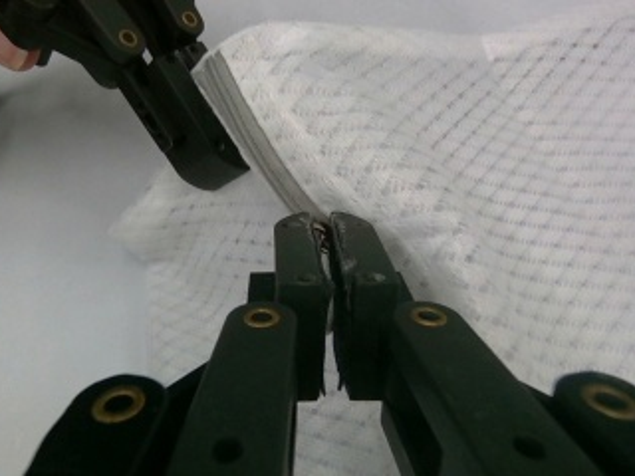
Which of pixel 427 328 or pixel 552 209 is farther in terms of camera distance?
pixel 552 209

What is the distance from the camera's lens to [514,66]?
0.590 ft

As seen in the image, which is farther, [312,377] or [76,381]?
[76,381]

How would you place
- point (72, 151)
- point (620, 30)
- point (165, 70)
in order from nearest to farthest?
point (165, 70), point (620, 30), point (72, 151)

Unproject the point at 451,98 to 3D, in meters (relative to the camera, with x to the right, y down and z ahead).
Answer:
(0.051, -0.054, 0.167)

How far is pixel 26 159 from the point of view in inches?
8.72

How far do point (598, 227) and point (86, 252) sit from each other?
0.191m

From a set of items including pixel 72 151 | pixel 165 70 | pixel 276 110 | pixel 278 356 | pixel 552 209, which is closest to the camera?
pixel 278 356

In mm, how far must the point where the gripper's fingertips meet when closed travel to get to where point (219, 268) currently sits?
55

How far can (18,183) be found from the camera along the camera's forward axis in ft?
0.701

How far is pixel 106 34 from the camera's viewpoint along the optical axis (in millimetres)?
116

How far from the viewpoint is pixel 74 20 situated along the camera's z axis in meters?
0.118

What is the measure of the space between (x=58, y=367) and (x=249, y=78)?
5.09 inches

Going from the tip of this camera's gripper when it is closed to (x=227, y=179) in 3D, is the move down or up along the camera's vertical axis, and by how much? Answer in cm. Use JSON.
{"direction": "up", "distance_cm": 2.4}

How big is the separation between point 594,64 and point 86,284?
21.8 centimetres

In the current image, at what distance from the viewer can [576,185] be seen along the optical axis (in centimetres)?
14.7

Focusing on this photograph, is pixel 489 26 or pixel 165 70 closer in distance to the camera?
pixel 165 70

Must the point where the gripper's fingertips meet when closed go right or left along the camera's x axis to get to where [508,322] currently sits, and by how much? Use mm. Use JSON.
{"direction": "right", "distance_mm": 46}

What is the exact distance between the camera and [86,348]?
0.511 feet

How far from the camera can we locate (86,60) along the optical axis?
12.5cm

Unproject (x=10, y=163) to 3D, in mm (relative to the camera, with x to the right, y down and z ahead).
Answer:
(-166, -40, 224)

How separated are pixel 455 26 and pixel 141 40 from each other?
0.144 metres

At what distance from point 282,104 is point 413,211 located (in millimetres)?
39

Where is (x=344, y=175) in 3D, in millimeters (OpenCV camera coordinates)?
(6, -14, 99)

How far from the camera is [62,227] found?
190 millimetres

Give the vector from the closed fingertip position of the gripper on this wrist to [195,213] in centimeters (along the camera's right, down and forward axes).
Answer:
(-4.7, -1.5, 4.2)

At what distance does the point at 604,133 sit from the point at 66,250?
0.215 m
